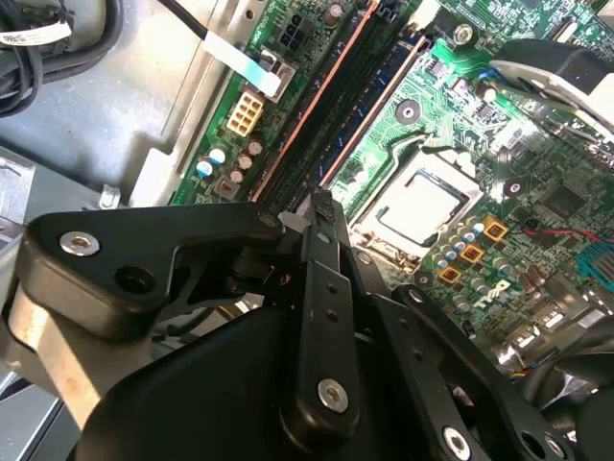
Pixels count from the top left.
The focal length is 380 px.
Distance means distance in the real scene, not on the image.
Prompt: Can you estimate how far the point at x=528, y=152 is from the point at x=594, y=36?
Response: around 0.055 meters

Prompt: In three-dimensional space, how far apart are the point at x=356, y=159 and the point at x=170, y=142?
Response: around 0.102 meters

Prompt: Is the point at x=29, y=233 more in the foreground than the point at x=86, y=117? True or false?
Response: true

Prompt: Give me the depth of the point at x=279, y=332.
Response: around 0.080 meters

